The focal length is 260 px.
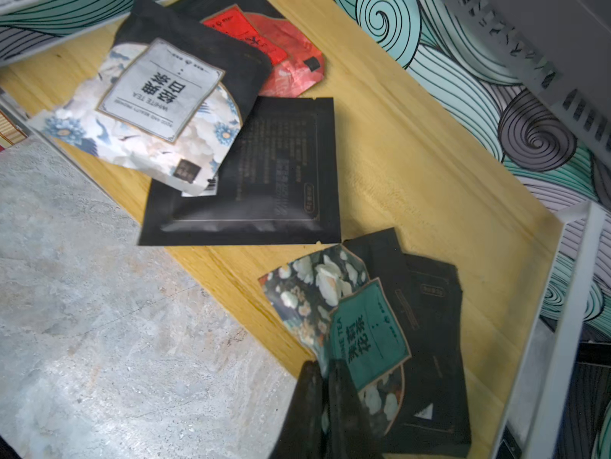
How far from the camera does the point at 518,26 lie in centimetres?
21.3

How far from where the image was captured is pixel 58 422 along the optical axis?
348 millimetres

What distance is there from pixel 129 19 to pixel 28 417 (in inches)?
17.90

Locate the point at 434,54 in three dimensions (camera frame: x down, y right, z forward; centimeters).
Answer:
(-27.2, 21.6, 41.4)

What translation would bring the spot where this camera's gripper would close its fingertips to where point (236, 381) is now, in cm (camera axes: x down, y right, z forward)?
(16.6, -10.9, 30.5)

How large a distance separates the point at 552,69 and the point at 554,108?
3.5 cm

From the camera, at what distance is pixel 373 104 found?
163 mm

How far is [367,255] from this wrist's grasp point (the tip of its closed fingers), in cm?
5.8

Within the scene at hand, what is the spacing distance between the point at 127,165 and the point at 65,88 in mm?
50

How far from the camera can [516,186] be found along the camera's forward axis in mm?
176

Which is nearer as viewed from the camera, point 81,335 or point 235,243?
point 235,243

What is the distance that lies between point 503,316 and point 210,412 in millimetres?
400

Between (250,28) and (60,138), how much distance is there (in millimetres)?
118

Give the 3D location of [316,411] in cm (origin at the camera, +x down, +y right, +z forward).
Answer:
(4.6, 0.3, 7.0)

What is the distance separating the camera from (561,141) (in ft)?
1.216

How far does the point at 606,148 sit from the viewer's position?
225 mm

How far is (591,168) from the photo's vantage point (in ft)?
1.204

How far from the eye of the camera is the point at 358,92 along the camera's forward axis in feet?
0.533

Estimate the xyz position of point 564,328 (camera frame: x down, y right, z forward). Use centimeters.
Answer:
(4.9, 13.6, 12.7)

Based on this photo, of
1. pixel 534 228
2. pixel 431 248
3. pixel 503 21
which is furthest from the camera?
pixel 503 21

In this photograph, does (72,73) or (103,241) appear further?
(103,241)

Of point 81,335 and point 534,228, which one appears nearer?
point 534,228

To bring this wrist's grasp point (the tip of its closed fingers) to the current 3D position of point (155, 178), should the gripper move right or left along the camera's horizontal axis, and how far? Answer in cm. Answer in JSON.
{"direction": "left", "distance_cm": 7.5}

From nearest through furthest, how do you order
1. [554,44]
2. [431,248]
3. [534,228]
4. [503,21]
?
1. [431,248]
2. [534,228]
3. [554,44]
4. [503,21]

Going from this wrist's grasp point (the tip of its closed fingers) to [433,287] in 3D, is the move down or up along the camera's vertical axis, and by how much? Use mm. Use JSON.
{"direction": "up", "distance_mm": 20}

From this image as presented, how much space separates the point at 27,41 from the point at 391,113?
0.704 meters

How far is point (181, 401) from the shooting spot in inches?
14.95
